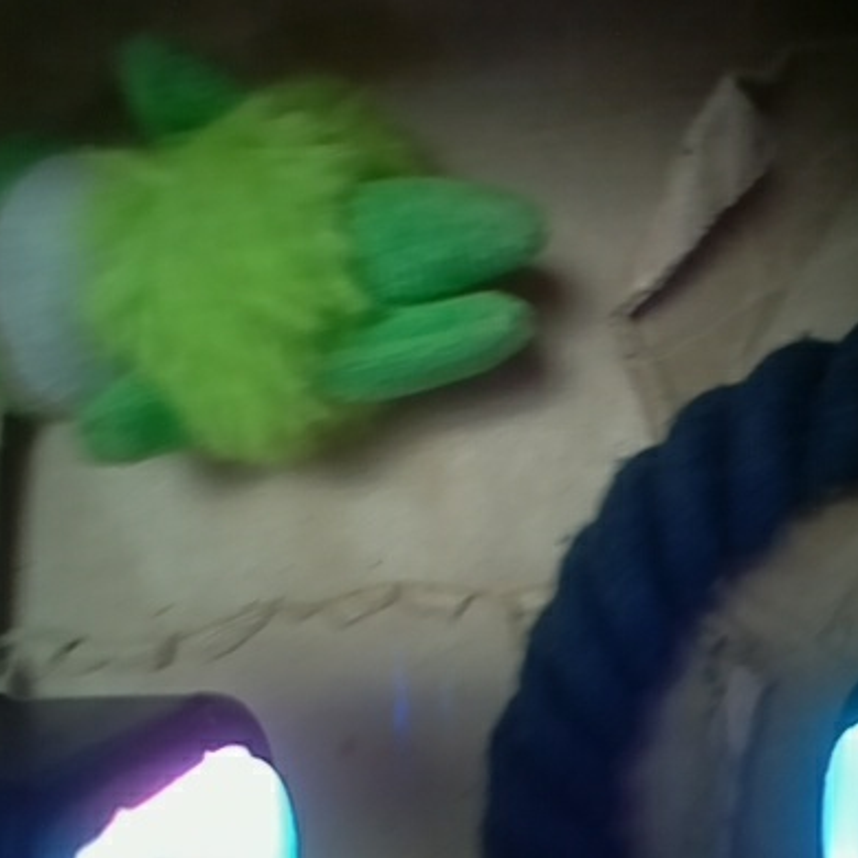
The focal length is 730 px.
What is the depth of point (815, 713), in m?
0.095
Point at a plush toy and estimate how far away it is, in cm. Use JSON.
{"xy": [216, 289], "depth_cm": 8.1}
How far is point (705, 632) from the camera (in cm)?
9.6
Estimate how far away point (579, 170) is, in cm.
10.3
